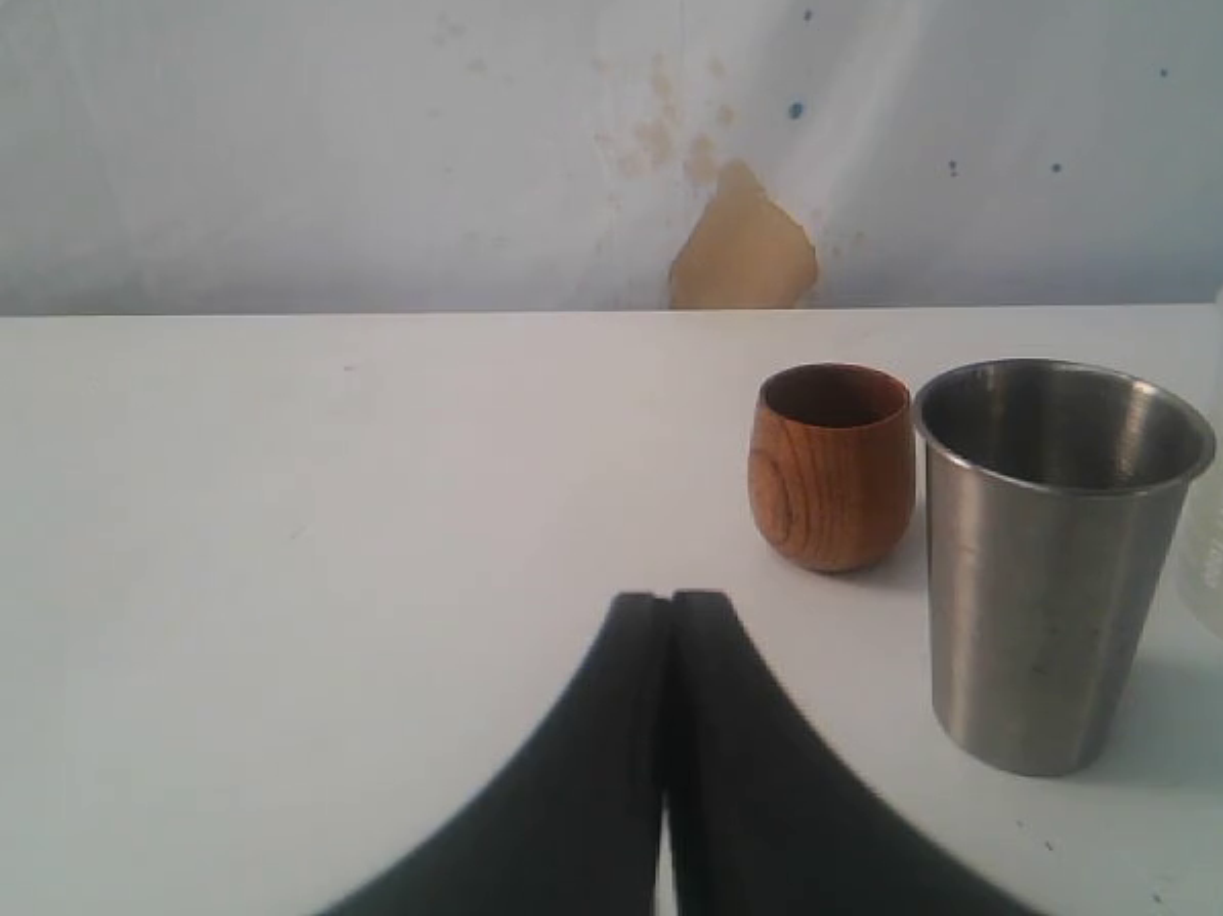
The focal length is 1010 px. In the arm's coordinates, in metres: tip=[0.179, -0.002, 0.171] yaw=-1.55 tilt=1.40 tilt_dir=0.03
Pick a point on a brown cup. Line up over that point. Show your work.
Brown cup: pixel (830, 466)
Going straight down, the gripper lands: below the picture
Gap right in the picture ≈ 0.066 m
Gap up in the picture ≈ 0.247 m
Picture right, in the arm's axes = (cos(yaw), sin(yaw)) = (cos(-1.55), sin(-1.55)) = (0.021, -1.000)
Picture up, in the arm's axes = (-sin(yaw), cos(yaw)) = (1.000, 0.021)
Move = gap right × picture right + gap up × picture up = 0.066 × (0.021, -1.000) + 0.247 × (1.000, 0.021) = (0.248, -0.061) m
Goal = tip + move = (0.179, -0.002) + (0.248, -0.061) = (0.427, -0.063) m
Distance to move = √(0.248² + (-0.061)²) = 0.255 m
Already lined up (within 0.02 m)? 0.255 ≥ 0.02, so no
